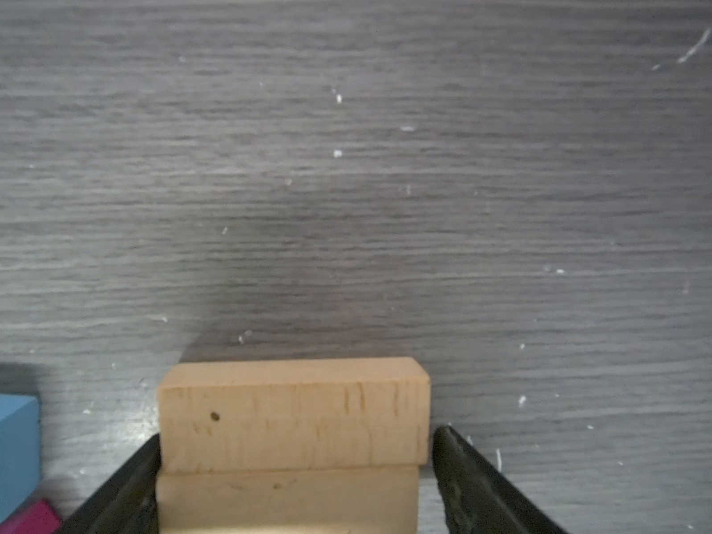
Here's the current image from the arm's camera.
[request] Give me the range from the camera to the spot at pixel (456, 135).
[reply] 9cm
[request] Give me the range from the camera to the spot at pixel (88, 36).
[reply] 7cm
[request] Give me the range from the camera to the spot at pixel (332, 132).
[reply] 9cm
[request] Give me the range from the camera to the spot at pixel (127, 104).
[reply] 8cm
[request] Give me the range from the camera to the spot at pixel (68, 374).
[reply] 8cm
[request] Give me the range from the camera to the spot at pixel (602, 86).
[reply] 10cm
